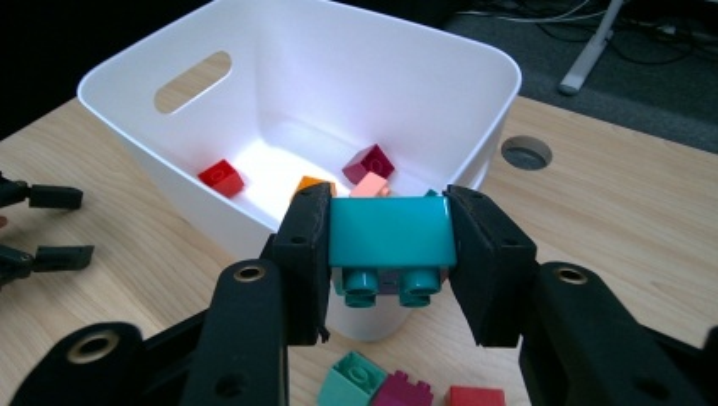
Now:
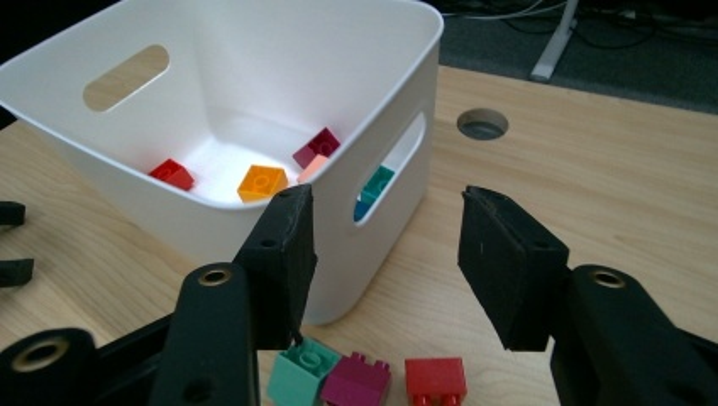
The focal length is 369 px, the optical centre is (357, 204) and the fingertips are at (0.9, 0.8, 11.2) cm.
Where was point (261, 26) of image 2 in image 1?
[325, 42]
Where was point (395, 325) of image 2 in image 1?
[435, 347]
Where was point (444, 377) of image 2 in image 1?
[486, 405]
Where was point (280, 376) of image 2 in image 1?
[330, 388]
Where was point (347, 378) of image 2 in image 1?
[392, 395]
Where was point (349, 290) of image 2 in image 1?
[397, 310]
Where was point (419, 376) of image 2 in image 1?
[462, 403]
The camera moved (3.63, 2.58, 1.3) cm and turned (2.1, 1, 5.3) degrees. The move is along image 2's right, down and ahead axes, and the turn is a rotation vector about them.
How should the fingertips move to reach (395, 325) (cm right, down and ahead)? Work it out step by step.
Same point in image 1: (435, 347)
Lens distortion: small
Without the rotation = (435, 347) rotated by (-2.1, -1, -5.3) degrees = (443, 355)
Parallax in x = 443 - 395 = 48 px
Pixels from centre = 443 - 357 = 86 px
Depth = (focal length · move right - pixels from centre · move ahead) / parallax = (369 · 3.63 - 86 · 1.3) / 48 = (1339.47 - 111.8) / 48 = 1227.67 / 48 = 25.6 cm
Right of the camera = (x - centre x) · depth / focal length = (395 - 357) · 25.6 / 369 = 2.6 cm
Down from the camera = (y - centre y) · depth / focal length = (325 - 204) · 25.6 / 369 = 8.4 cm
From the fingertips = (right, down, depth) - fingertips = (2.6, 8.4, 25.6) - (0.9, 0.8, 11.2) = (1.7, 7.6, 14.4) cm
Would the fingertips close on that exact spot? no
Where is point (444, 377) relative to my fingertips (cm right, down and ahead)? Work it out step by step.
Same point in image 1: (486, 405)
Lens distortion: small
Without the rotation = (486, 405) rotated by (-2.1, -1, -5.3) degrees = (500, 409)
Parallax in x = 500 - 444 = 56 px
Pixels from centre = 500 - 357 = 143 px
Depth = (focal length · move right - pixels from centre · move ahead) / parallax = (369 · 3.63 - 143 · 1.3) / 56 = (1339.47 - 185.9) / 56 = 1153.57 / 56 = 20.6 cm
Right of the camera = (x - centre x) · depth / focal length = (444 - 357) · 20.6 / 369 = 4.9 cm
Down from the camera = (y - centre y) · depth / focal length = (377 - 204) · 20.6 / 369 = 9.7 cm
From the fingertips = (right, down, depth) - fingertips = (4.9, 9.7, 20.6) - (0.9, 0.8, 11.2) = (4.0, 8.9, 9.4) cm
Would the fingertips close on that exact spot? no
